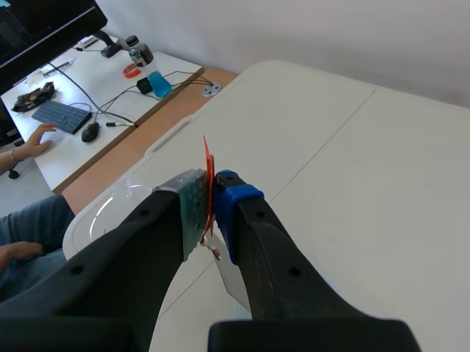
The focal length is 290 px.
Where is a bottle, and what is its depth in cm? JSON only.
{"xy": [141, 54], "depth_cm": 94.5}
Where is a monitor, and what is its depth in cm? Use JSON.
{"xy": [38, 28], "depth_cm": 114.2}
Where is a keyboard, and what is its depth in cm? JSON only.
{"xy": [69, 119], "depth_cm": 117.4}
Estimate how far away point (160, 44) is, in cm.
130.1
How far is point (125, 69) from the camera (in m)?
1.293
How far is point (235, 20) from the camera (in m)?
0.824
